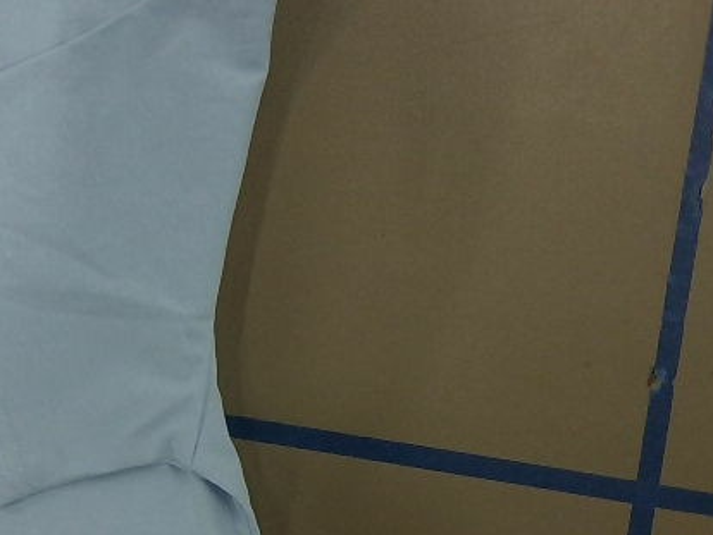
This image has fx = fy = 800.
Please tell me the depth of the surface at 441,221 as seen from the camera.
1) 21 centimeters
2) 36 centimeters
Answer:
2) 36 centimeters
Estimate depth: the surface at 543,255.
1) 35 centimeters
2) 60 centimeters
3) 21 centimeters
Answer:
1) 35 centimeters
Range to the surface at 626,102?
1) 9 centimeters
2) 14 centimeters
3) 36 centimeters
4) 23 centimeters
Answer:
3) 36 centimeters
